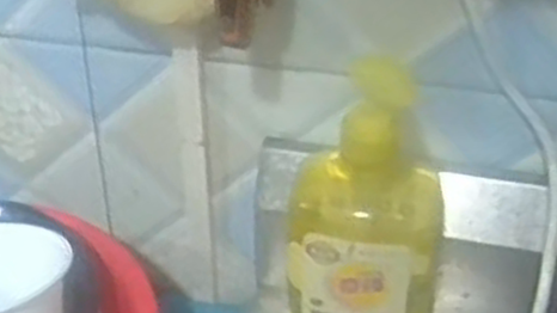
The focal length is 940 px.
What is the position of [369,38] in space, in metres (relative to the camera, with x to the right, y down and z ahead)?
(0.062, -0.080, 0.652)

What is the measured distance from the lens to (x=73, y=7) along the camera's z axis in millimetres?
687

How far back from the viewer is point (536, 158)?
677 millimetres

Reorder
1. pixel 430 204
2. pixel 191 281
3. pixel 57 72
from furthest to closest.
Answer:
pixel 191 281 → pixel 57 72 → pixel 430 204

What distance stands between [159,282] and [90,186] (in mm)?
116

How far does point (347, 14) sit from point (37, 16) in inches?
9.23

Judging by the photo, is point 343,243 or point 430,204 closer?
point 343,243

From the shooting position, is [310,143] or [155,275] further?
[155,275]

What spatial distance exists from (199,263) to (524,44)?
1.119 feet

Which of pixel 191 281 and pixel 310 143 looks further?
pixel 191 281

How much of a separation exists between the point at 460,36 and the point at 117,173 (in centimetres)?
30.9

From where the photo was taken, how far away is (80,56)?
0.714 meters

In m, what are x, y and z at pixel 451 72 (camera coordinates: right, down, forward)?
(0.116, -0.057, 0.650)

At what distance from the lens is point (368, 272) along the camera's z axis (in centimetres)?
60.3

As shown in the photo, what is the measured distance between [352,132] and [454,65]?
0.352 feet

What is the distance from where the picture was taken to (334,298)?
0.620 metres

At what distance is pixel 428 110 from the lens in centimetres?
67.6

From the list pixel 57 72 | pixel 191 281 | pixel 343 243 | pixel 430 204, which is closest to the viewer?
pixel 343 243

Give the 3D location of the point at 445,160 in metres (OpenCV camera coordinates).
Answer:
(0.121, 0.003, 0.699)

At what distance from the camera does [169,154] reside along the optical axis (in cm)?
75.2

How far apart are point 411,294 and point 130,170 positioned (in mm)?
274

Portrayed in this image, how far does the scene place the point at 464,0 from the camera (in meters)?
0.609

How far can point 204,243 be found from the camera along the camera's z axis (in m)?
0.799
